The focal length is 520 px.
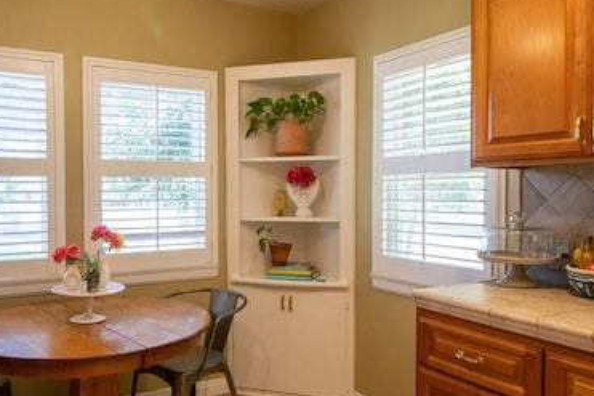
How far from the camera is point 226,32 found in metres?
3.53

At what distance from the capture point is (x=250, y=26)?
364cm

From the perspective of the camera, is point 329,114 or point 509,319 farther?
point 329,114

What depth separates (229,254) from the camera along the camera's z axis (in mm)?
3499

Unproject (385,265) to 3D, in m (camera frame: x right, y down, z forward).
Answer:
(0.50, 0.39, 3.08)

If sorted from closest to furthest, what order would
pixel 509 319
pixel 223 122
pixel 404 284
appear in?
pixel 509 319 < pixel 404 284 < pixel 223 122

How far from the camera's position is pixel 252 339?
3.43 metres

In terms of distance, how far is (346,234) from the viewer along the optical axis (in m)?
3.30

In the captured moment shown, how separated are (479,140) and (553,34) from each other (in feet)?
1.52

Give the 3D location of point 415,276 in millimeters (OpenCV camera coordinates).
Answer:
(633, 428, 2889)

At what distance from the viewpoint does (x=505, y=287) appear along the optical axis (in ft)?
6.97

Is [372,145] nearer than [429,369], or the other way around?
[429,369]

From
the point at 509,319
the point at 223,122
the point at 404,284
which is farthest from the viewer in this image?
the point at 223,122

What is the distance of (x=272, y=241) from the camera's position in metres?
3.59

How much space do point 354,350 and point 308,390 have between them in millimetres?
410

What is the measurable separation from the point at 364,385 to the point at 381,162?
1374 mm

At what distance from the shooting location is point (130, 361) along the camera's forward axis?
1949 mm

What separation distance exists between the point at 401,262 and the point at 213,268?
49.1 inches

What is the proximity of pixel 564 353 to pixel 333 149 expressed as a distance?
2077 mm

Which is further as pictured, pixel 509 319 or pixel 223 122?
pixel 223 122

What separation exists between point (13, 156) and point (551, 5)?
8.69 feet

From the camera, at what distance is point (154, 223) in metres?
3.23

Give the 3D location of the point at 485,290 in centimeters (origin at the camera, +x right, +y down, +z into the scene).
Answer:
(71, 36, 206)
